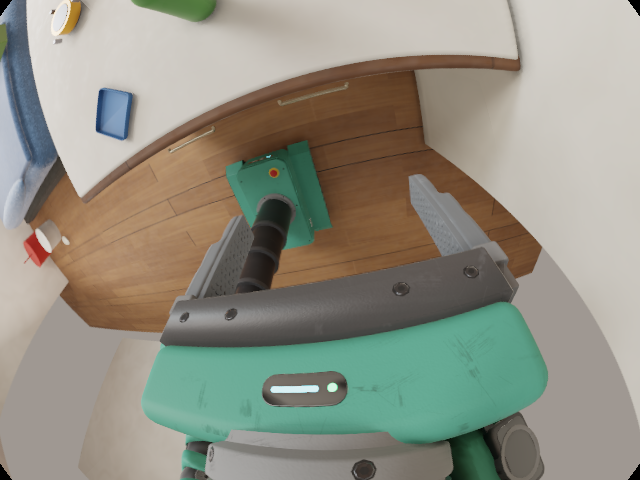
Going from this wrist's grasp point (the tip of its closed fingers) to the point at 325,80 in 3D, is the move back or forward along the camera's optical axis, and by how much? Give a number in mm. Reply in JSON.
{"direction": "forward", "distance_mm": 215}

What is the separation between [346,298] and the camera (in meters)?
0.061

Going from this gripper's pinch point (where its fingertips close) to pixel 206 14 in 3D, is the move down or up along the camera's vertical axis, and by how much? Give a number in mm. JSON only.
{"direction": "up", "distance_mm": 391}

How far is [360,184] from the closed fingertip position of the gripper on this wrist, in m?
1.217

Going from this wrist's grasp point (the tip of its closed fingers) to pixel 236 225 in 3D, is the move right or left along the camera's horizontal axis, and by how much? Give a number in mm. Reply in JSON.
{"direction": "left", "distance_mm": 57}

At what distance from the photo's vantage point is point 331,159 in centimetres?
122.2

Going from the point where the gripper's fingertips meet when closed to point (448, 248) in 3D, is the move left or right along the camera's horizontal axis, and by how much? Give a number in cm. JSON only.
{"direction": "right", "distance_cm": 5.3}

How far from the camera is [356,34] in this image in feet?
0.994

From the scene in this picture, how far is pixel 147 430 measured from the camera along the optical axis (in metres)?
1.598

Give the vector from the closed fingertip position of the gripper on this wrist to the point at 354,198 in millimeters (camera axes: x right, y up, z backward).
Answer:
(200, 224, -1213)

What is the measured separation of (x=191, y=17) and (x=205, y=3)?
0.118 ft

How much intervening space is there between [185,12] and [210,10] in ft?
0.212

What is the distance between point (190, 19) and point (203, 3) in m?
0.045

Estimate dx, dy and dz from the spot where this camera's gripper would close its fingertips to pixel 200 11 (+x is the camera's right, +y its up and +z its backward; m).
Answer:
(-0.211, 0.375, -0.079)

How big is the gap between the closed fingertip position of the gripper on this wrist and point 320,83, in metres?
0.350

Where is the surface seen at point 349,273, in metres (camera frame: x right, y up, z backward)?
(0.221, -0.251, -1.739)

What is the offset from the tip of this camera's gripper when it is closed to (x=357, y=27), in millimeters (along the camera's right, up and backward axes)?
(63, 357, -143)

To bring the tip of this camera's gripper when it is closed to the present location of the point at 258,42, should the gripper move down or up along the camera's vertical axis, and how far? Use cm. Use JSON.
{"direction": "up", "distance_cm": 33.8}

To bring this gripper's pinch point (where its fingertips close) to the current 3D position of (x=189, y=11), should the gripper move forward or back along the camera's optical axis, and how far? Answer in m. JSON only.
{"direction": "forward", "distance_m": 0.060}

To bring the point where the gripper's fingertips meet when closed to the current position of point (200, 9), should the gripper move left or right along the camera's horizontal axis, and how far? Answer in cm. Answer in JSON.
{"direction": "left", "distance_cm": 20.9}
